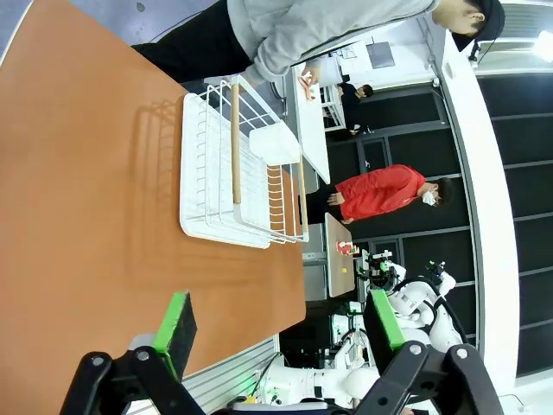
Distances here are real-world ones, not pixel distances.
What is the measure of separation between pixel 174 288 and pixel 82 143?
28.8cm

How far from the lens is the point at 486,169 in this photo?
273.5 centimetres

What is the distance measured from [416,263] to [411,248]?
6.50 inches

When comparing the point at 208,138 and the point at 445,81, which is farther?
the point at 445,81

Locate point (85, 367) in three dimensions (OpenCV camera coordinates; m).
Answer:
(-0.063, 0.051, 0.081)

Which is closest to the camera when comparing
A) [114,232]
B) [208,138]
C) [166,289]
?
[114,232]

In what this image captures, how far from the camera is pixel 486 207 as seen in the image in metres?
2.686

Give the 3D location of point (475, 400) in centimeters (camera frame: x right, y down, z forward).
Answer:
(6.3, 5.9, 7.1)

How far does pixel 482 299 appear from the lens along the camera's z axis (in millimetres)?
2605

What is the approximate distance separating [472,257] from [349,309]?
1801mm

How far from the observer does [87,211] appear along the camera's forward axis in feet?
1.235

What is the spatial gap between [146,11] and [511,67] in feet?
12.634

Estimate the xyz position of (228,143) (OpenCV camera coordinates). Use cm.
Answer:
(-12.4, -18.0, 79.6)

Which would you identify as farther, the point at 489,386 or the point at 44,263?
the point at 44,263

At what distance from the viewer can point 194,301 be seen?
1.871 ft

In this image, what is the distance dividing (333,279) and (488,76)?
123.87 inches

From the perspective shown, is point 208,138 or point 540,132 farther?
point 540,132

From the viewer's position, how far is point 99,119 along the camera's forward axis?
41.3cm

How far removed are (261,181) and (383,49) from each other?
2859 mm

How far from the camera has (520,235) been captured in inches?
100.75

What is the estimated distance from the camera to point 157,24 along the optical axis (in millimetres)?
1598

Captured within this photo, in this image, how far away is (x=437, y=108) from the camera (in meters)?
3.170

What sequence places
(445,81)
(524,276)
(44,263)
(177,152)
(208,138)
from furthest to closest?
1. (445,81)
2. (524,276)
3. (208,138)
4. (177,152)
5. (44,263)
